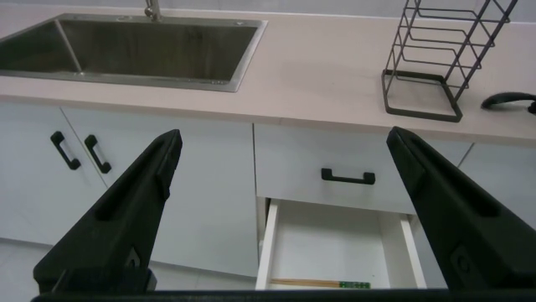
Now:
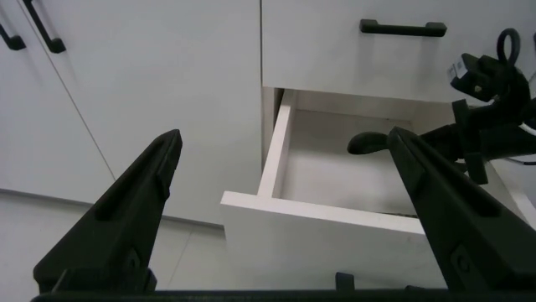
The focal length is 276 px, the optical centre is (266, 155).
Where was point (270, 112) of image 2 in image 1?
[263, 209]
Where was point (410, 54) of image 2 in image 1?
[356, 185]
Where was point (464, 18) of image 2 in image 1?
[387, 171]
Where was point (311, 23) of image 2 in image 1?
[289, 168]
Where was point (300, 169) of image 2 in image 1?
[286, 239]
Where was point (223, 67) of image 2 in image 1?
[228, 185]
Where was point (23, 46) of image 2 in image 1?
[79, 165]
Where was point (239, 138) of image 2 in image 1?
[240, 223]
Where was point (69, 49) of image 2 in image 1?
[113, 168]
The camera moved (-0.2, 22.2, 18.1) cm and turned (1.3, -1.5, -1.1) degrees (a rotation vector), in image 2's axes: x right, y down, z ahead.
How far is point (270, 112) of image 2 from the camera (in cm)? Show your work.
Match in image 1: (263, 209)
Lens distortion: small
With the camera's turn undone = (263, 209) rotated by (-1.3, 1.5, 1.1) degrees = (269, 216)
Shift in y = 216 - 112 = 104 px
Pixels from centre = 216 - 155 = 61 px
Depth = (focal length × move down - pixels from centre × move ahead) / shift = (276 × 22.2 - 61 × 18.1) / 104 = (6127.2 - 1104.1) / 104 = 5023.1 / 104 = 48.3 cm
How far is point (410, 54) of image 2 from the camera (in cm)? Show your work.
Match in image 1: (356, 185)
Lens distortion: small
With the camera's turn undone = (356, 185) rotated by (-1.3, 1.5, 1.1) degrees = (364, 193)
Shift in y = 193 - 54 = 139 px
Pixels from centre = 193 - 155 = 38 px
Depth = (focal length × move down - pixels from centre × move ahead) / shift = (276 × 22.2 - 38 × 18.1) / 139 = (6127.2 - 687.8) / 139 = 5439.4 / 139 = 39.1 cm
